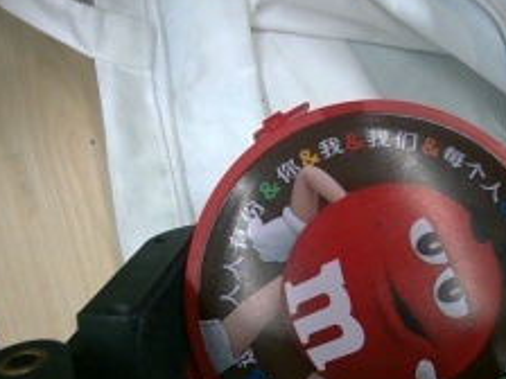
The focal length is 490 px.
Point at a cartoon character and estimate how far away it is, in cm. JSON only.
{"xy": [385, 292], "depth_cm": 8.0}
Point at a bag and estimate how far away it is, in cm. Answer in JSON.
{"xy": [224, 39], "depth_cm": 26.4}
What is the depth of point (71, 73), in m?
0.279
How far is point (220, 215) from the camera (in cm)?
8.0
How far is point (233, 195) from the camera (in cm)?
8.0
